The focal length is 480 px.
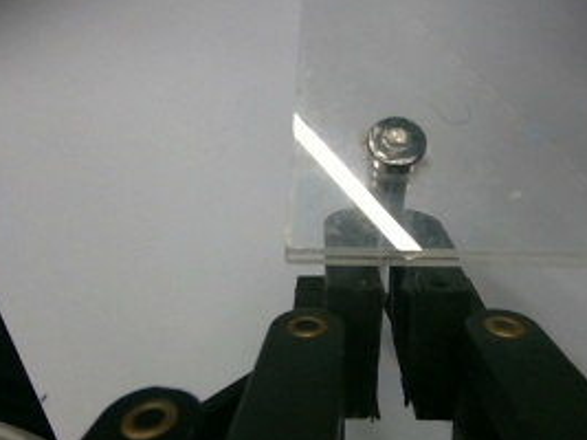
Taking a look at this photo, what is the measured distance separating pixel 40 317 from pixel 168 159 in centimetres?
6.3

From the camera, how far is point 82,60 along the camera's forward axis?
201 millimetres

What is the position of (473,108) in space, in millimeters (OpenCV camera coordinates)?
(53, -33, 136)

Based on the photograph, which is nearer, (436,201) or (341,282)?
(341,282)

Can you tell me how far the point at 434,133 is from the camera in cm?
13.6

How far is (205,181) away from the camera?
0.156 meters

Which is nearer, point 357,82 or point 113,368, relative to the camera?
point 113,368

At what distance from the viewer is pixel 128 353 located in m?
0.138

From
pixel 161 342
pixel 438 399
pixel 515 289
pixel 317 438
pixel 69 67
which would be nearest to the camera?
pixel 317 438

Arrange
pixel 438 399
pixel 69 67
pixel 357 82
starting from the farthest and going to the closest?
pixel 69 67 → pixel 357 82 → pixel 438 399

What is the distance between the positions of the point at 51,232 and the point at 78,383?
2.11 inches

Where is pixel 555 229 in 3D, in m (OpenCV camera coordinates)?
(0.057, 0.002, 0.099)

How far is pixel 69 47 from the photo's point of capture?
0.207m

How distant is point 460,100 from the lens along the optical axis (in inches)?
5.54

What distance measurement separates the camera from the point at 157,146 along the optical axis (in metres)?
0.169

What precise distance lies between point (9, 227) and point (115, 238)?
0.144 ft

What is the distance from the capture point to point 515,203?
108 mm

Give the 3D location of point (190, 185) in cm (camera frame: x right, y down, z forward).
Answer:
(-3.3, -1.1, 15.7)

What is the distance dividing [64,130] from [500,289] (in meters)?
0.163

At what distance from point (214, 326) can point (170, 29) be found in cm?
12.4

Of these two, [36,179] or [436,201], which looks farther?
[36,179]

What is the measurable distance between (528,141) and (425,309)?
0.232 feet

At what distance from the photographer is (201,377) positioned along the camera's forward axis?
12.9 centimetres
